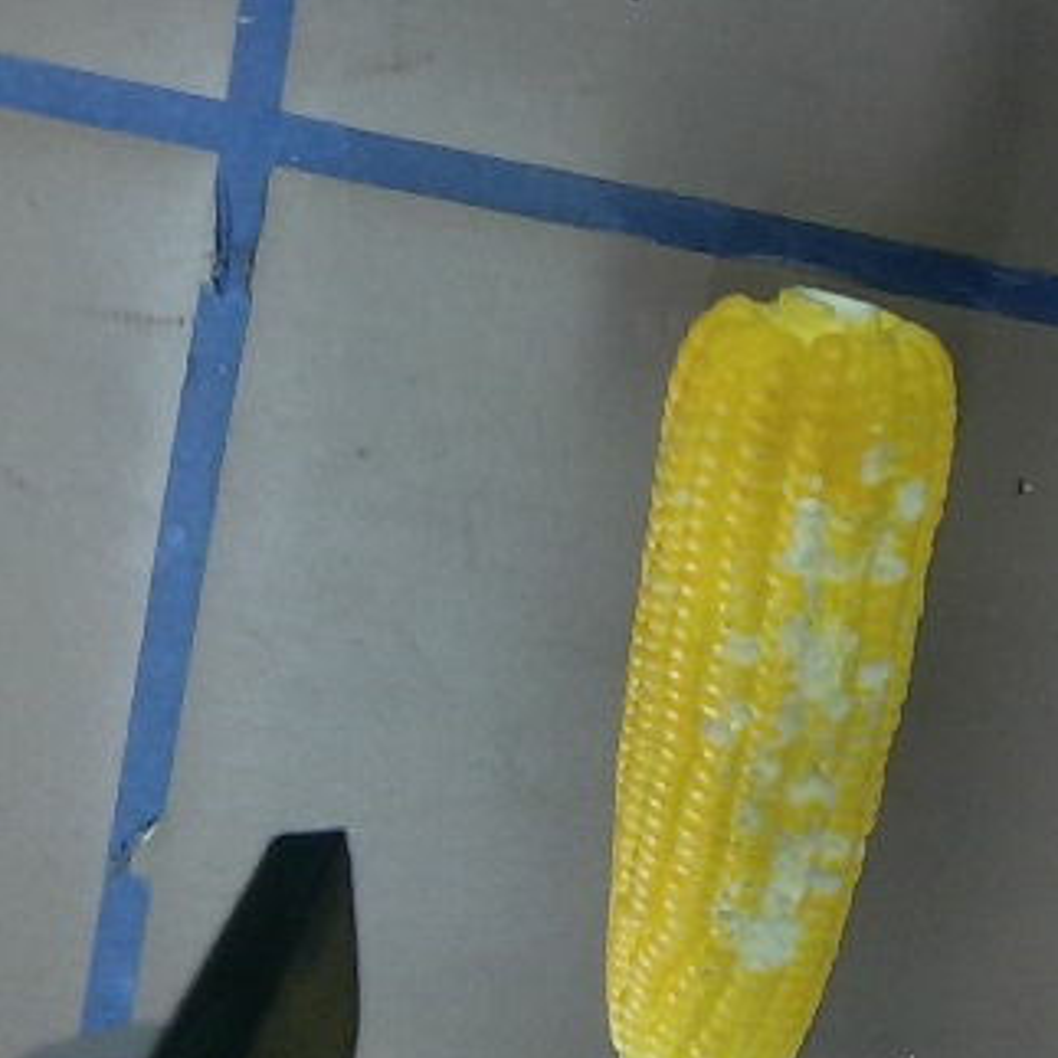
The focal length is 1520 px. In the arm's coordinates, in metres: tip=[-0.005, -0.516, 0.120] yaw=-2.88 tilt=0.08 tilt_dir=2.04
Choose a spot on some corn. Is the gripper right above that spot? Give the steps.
Corn: pixel (804, 450)
Going straight down, the gripper lands at: (755, 554)
Offset right in the image ≈ 0.008 m
Offset up in the image ≈ 0.018 m
Image right, in the arm's axes = (cos(yaw), sin(yaw)) = (cos(-2.88), sin(-2.88)) = (-0.966, -0.259)
Image up, in the arm's axes = (-sin(yaw), cos(yaw)) = (0.259, -0.966)
Move = offset right × image right + offset up × image up = 0.008 × (-0.966, -0.259) + 0.018 × (0.259, -0.966) = (-0.003, -0.019) m
New position = tip + move = (-0.005, -0.516) + (-0.003, -0.019) = (-0.008, -0.535) m
Length of the move = √((-0.003)² + (-0.019)²) = 0.019 m
Lined up (within 0.02 m)? 0.019 < 0.02, so yes
